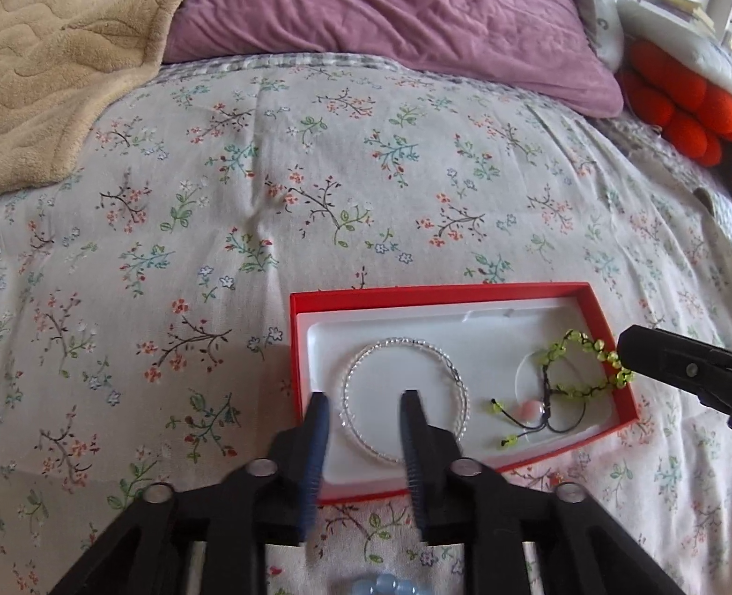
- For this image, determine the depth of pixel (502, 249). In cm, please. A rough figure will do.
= 26
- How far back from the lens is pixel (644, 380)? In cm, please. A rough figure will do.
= 21
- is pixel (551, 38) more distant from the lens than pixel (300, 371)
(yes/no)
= yes
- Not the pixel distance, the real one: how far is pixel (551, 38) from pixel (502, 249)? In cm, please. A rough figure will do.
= 49
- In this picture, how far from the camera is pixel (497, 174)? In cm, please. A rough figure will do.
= 29
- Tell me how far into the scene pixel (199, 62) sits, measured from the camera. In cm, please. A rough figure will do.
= 37
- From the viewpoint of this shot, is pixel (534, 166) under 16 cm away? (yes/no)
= no
